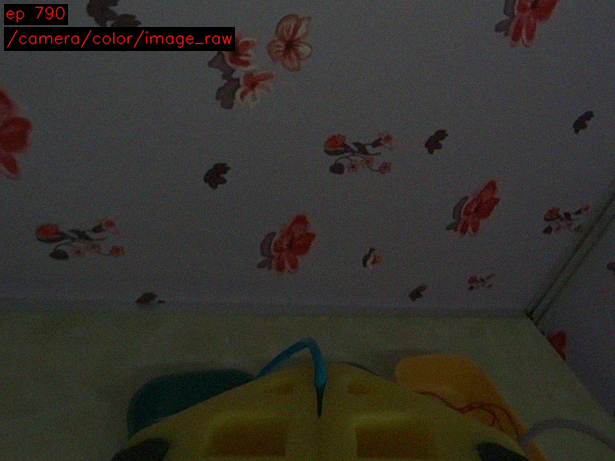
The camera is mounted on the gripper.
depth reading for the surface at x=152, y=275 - 74 centimetres.
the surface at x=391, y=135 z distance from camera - 72 centimetres.
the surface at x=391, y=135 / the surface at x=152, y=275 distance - 41 centimetres.
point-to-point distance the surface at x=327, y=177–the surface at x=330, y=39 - 20 centimetres.
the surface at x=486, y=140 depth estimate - 77 centimetres.
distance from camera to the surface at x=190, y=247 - 73 centimetres.
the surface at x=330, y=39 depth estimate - 61 centimetres.
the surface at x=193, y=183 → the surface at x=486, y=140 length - 46 centimetres.
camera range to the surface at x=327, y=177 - 73 centimetres.
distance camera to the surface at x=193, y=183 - 67 centimetres.
